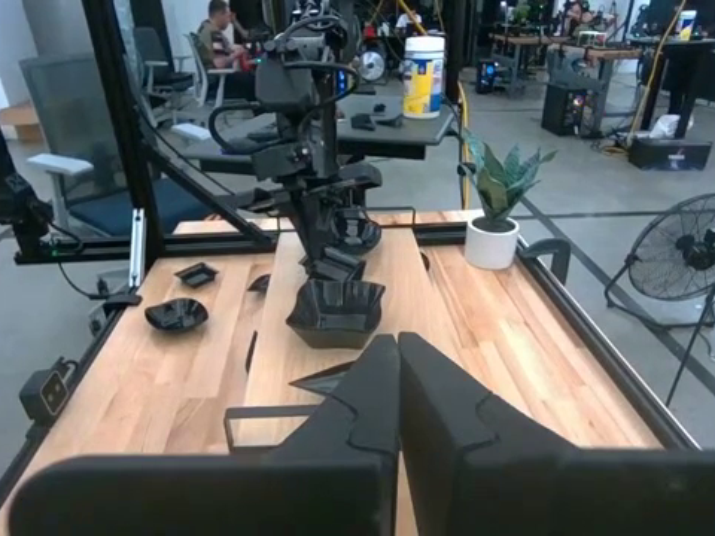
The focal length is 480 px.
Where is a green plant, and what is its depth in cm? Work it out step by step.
Position in the image: (502, 180)
Opposite edges: (488, 231), (506, 156)
Apparent size = sqrt((506 - 488)**2 + (231 - 156)**2) = 77 px
Real size ~ 14.2 cm
Distance = focal length * real size / apparent size = 480 * 14.2 / 77 = 88.5 cm
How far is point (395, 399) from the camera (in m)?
0.074
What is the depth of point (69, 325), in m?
2.162
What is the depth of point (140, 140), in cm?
85.9
